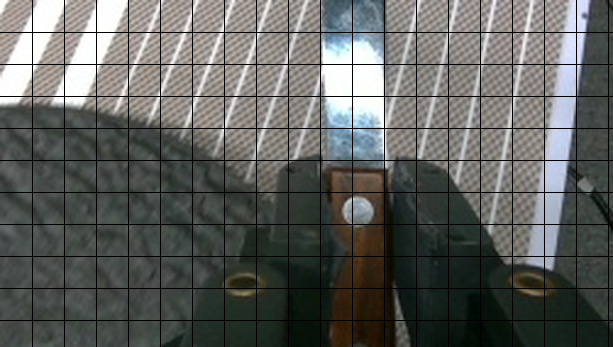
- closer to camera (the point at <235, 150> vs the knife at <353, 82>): the knife at <353, 82>
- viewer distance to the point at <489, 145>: 0.17 meters
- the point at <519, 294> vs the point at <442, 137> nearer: the point at <519, 294>
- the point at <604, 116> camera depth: 0.85 meters
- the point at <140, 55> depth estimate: 0.18 meters
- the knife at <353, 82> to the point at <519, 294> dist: 0.05 meters
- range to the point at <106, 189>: 0.15 meters
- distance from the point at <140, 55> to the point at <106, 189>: 0.06 meters
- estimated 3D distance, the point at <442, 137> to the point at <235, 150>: 0.07 meters
